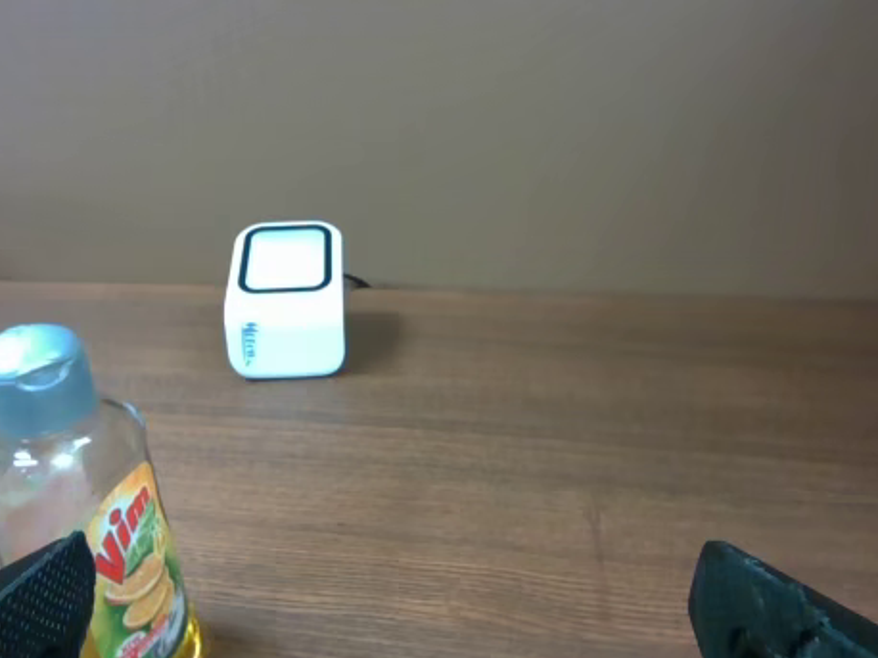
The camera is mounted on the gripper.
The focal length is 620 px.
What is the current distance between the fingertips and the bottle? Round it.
15 centimetres

